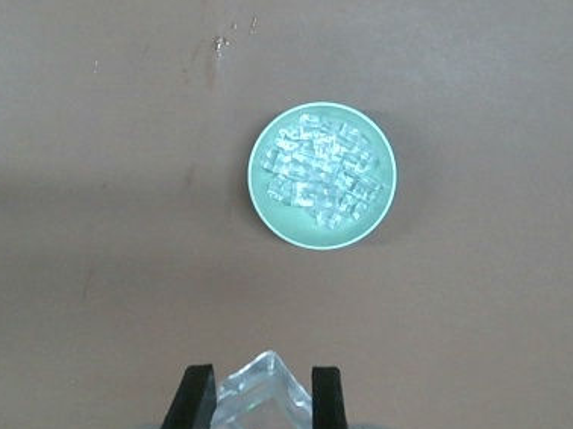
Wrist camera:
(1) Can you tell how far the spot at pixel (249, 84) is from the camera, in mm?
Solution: 570 mm
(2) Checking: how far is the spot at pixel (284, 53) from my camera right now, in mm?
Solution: 563 mm
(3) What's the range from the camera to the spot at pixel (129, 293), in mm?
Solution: 616 mm
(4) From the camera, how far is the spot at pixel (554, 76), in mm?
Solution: 552 mm
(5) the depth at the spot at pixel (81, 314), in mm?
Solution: 623 mm
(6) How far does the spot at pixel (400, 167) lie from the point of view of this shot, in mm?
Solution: 576 mm
